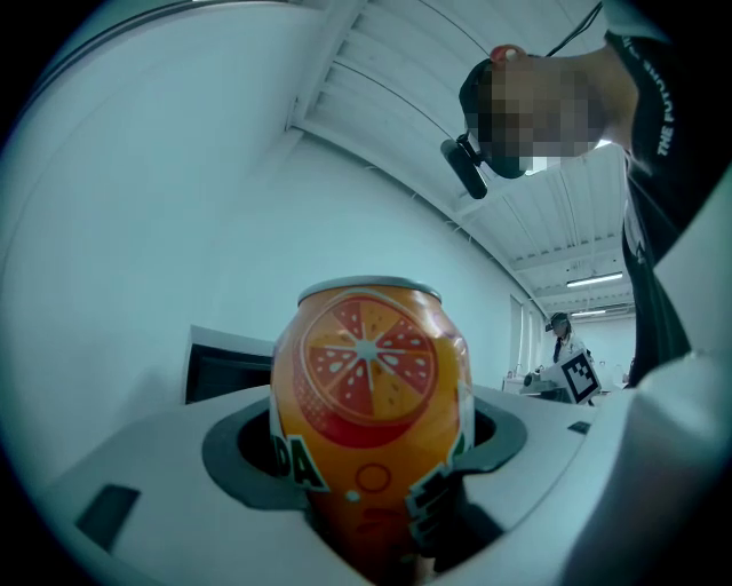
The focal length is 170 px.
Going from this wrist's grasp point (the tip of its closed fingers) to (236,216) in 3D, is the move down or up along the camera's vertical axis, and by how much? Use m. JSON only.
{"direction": "up", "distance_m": 0.553}

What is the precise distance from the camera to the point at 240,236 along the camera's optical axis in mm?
922

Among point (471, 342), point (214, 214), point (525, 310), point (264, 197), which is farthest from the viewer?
point (525, 310)

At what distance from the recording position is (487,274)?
7.867 ft

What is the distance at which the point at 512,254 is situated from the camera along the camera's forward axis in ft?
8.216

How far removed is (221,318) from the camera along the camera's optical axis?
819mm

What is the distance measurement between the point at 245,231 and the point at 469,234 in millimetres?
2526

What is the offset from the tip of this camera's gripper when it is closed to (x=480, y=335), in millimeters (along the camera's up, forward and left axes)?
(-527, 1989, -1547)

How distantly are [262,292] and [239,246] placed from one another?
0.328 meters

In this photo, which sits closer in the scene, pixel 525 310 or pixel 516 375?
pixel 516 375

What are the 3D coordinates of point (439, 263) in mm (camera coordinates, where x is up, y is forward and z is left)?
(338, 1847, -809)

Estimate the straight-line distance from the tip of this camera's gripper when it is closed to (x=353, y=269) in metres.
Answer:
1.246

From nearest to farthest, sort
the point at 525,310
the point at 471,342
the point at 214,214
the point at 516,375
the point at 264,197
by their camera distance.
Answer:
1. the point at 214,214
2. the point at 264,197
3. the point at 471,342
4. the point at 516,375
5. the point at 525,310

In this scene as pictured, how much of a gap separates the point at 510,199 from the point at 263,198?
8.381 ft

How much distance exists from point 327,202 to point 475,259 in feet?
7.024

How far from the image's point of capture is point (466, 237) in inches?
87.59

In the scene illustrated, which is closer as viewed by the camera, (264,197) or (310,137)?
(264,197)

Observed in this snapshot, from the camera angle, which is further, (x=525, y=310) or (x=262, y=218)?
(x=525, y=310)

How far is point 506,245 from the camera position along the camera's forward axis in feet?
7.706

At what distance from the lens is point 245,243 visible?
36.94 inches

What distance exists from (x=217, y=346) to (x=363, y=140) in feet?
6.398

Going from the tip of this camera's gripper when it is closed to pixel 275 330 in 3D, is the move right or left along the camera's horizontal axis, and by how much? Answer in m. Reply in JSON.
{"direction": "left", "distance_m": 0.582}

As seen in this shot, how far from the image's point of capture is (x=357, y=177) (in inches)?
58.09

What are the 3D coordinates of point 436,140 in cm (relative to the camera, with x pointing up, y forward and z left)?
(143.9, 123.7, -64.0)

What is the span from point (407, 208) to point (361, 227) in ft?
2.196

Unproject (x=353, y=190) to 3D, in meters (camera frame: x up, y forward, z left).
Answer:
(0.942, 1.434, 0.126)

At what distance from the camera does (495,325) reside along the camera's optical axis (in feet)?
7.712
